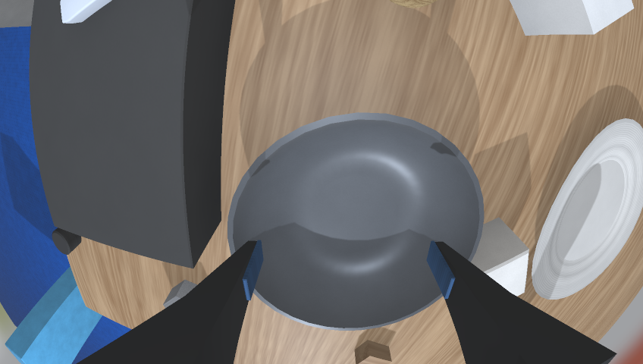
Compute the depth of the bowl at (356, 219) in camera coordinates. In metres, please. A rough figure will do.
Approximately 0.17 m.
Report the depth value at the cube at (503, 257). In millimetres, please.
Approximately 144 mm.
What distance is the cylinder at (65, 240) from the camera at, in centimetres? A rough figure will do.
Approximately 17 cm.
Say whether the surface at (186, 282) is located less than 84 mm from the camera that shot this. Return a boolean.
False
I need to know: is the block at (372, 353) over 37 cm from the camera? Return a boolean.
False
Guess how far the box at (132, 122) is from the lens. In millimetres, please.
Approximately 99 mm.
